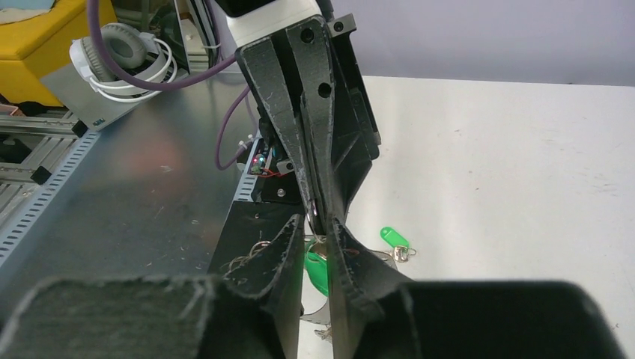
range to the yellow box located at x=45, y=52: 180.4 cm
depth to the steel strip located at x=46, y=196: 57.4 cm
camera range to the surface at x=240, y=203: 53.5 cm
